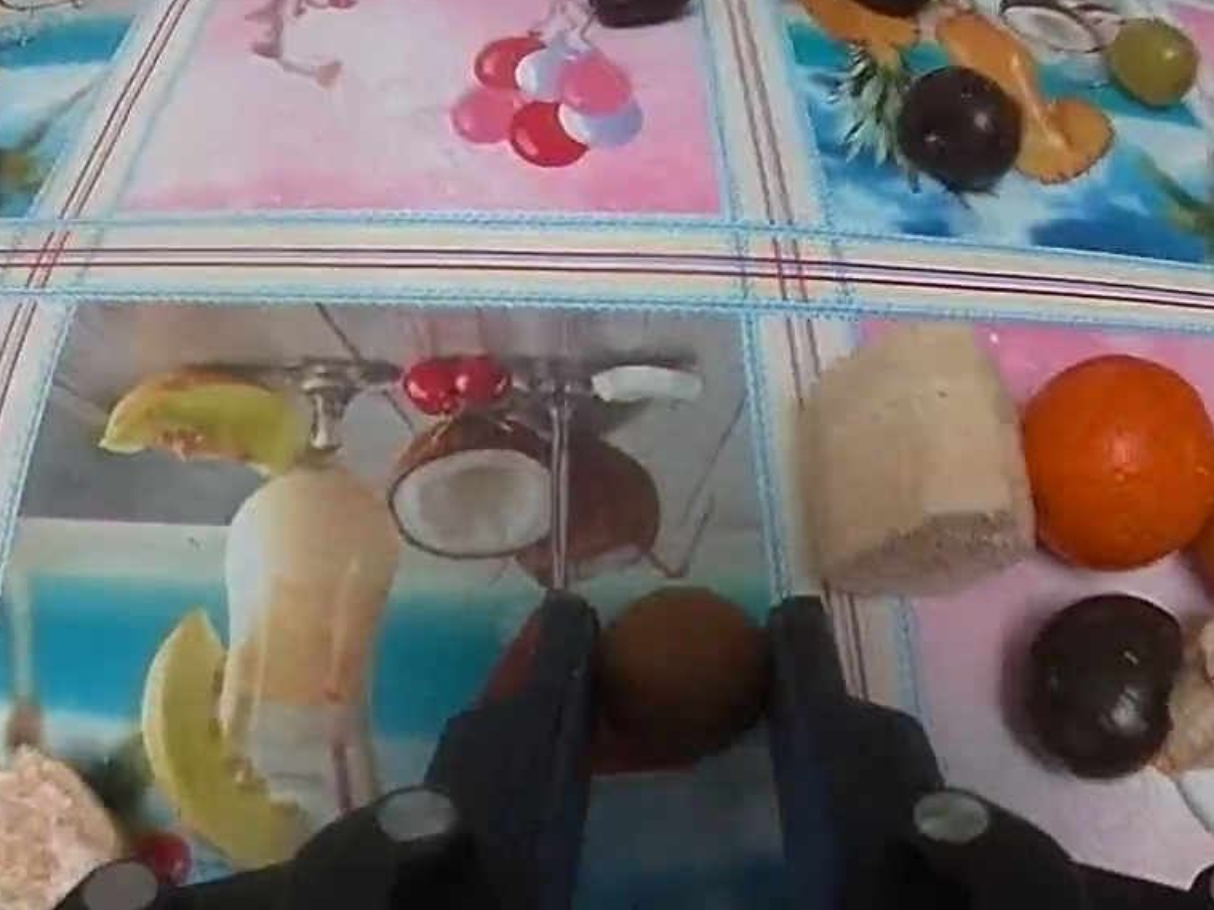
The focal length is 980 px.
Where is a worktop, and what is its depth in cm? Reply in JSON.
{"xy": [435, 107], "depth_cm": 20.1}
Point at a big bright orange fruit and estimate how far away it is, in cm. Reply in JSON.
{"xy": [1120, 461], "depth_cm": 13.6}
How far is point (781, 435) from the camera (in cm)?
16.3
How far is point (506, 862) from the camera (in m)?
0.074
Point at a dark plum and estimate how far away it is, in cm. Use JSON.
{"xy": [1107, 682], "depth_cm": 12.3}
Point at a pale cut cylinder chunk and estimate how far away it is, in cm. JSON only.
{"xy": [912, 461], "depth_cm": 13.1}
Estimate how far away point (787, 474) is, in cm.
15.9
